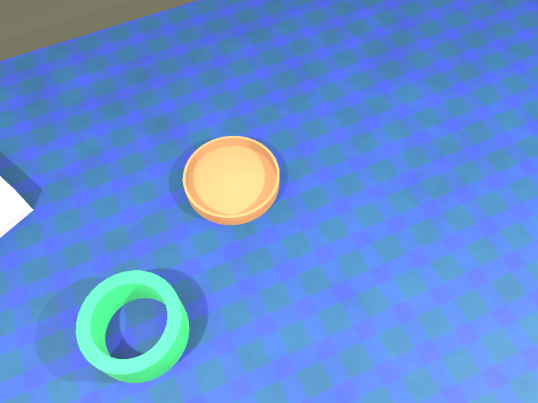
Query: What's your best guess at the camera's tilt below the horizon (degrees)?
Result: around 61°
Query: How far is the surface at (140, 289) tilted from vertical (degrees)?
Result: around 0°
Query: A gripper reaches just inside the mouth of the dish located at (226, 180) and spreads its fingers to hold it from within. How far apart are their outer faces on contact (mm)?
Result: around 111 millimetres
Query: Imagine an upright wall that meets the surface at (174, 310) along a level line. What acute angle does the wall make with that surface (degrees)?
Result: around 90°
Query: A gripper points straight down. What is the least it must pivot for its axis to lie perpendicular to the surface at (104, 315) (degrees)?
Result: around 90°
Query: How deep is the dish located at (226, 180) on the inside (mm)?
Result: around 17 millimetres
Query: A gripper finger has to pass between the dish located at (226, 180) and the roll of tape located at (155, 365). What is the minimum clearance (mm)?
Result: around 96 millimetres
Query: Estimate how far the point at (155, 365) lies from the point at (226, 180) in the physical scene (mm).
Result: around 239 millimetres
